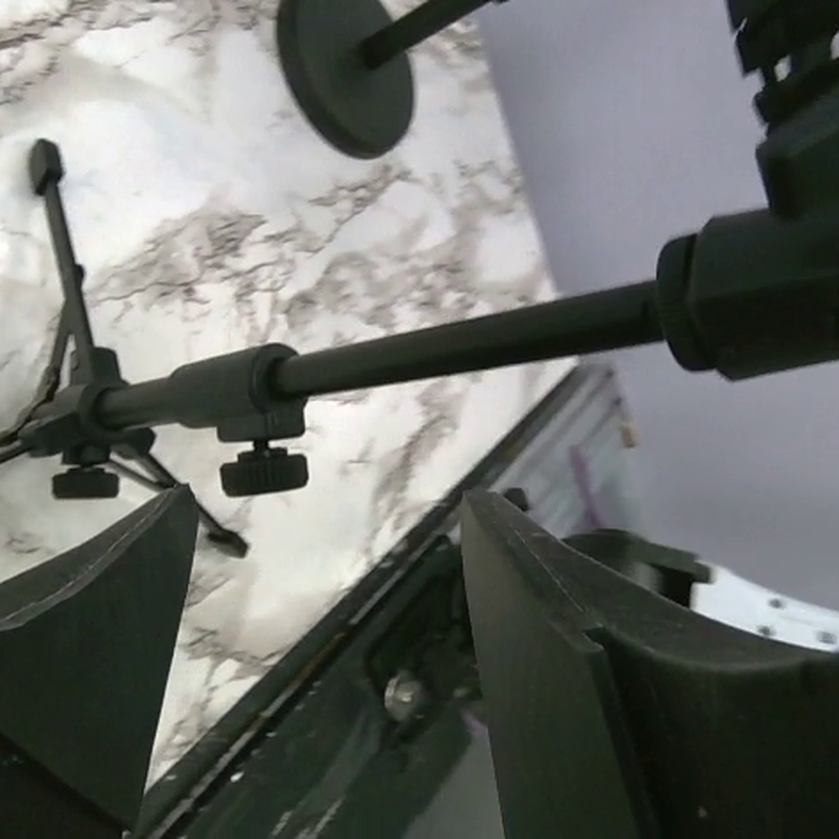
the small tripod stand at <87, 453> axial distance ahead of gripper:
6 centimetres.
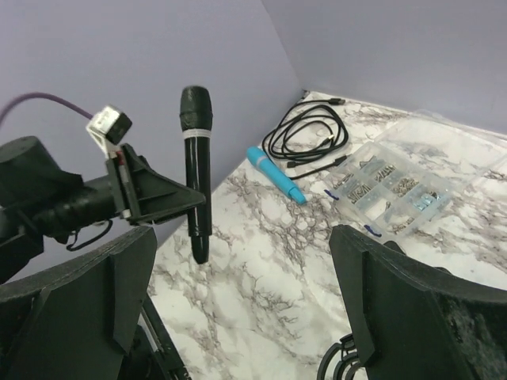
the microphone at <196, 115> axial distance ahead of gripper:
25 centimetres.
